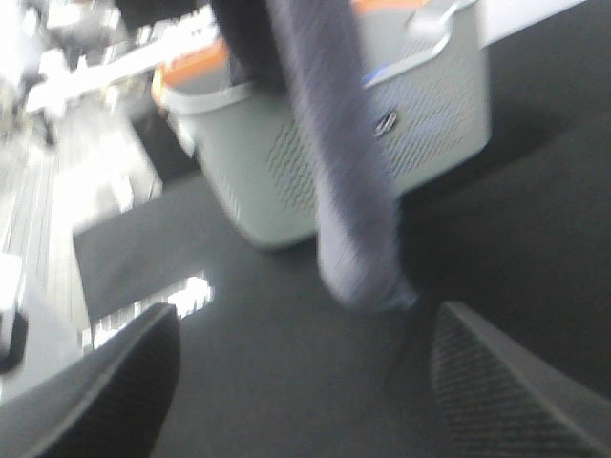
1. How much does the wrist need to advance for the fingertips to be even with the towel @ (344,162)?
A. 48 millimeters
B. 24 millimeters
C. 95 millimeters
C
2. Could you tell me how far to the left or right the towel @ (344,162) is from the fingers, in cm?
Right by 1.8 centimeters.
